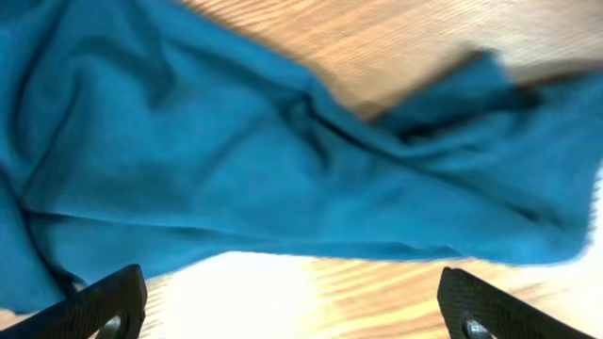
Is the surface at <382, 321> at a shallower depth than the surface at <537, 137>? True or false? False
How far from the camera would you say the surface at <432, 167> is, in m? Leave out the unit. 0.169
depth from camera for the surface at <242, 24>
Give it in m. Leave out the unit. 0.174
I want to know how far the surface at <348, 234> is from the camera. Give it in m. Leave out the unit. 0.178
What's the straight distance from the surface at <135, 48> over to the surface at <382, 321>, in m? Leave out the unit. 0.256
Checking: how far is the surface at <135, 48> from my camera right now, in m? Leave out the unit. 0.172
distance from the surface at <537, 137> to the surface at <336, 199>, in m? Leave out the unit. 0.116
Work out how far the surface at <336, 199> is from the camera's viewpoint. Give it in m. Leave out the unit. 0.173
